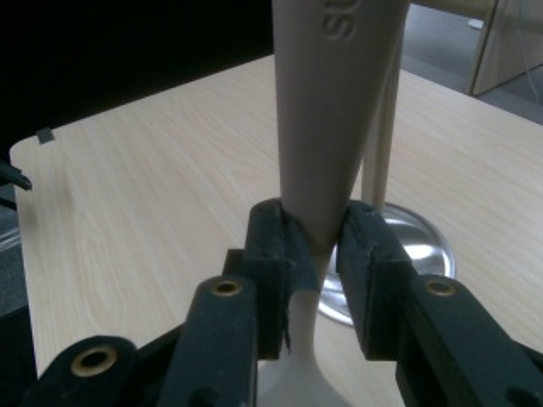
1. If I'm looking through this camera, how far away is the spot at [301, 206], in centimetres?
approx. 8.9 cm
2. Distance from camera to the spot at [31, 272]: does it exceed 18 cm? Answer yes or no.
yes
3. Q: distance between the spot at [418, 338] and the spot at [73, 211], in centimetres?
approx. 44.6 cm
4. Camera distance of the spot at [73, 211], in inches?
approx. 16.9 in
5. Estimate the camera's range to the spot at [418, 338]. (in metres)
approx. 0.065 m
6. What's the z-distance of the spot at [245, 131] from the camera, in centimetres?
approx. 51.8 cm
